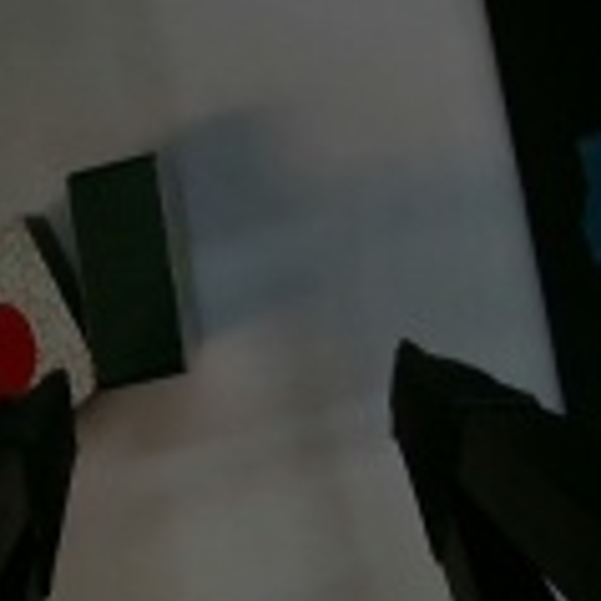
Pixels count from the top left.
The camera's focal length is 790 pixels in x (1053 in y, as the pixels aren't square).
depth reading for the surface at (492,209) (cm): 21.3
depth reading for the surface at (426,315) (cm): 21.4
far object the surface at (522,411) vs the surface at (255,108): surface at (255,108)
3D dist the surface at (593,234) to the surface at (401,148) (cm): 5.2
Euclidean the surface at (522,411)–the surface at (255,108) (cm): 11.4
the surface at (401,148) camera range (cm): 21.1
